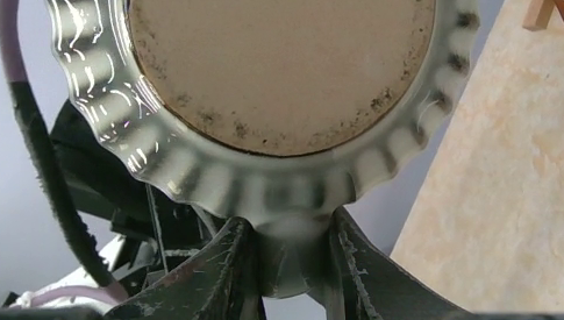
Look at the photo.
What depth does the camera see the surface at (137, 224) at?
31.8 cm.
What depth does the camera see the surface at (405, 18) at?
10.5 cm.
What depth does the camera see the surface at (290, 49) at?
10.3 cm.
What depth does the camera see the surface at (471, 241) at?
54.0 cm.
